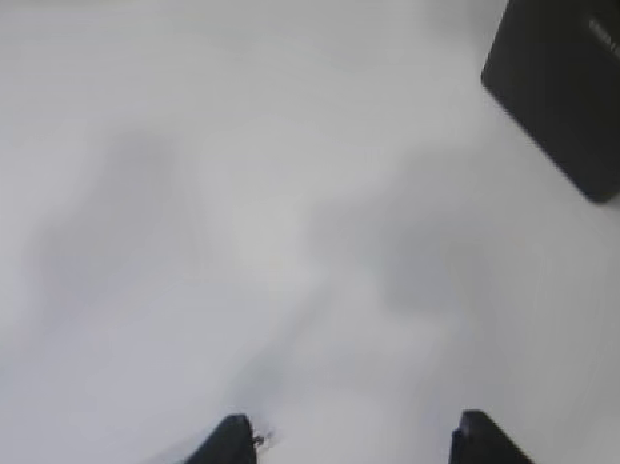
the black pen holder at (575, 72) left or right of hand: Right.
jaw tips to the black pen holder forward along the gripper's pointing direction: 119 millimetres.
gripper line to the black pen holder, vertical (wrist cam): Up 51 millimetres.
